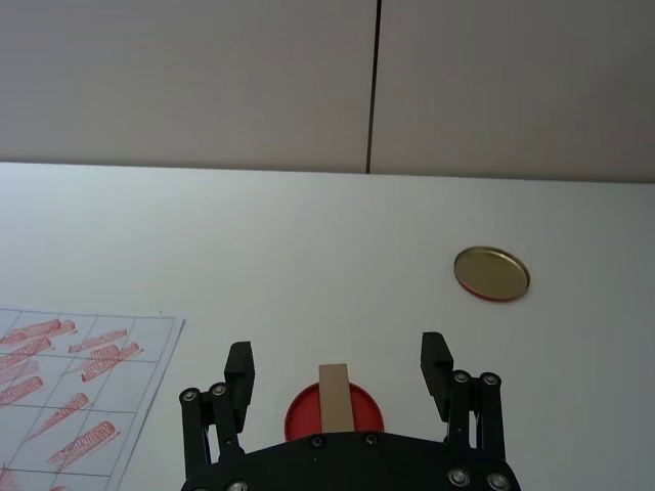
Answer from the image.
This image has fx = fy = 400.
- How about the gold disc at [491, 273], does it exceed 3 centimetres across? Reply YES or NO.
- YES
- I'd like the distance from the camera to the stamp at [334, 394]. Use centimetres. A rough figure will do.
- 24 centimetres
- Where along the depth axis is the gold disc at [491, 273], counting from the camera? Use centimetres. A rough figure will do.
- 35 centimetres
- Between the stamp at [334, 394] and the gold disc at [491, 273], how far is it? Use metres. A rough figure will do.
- 0.19 metres
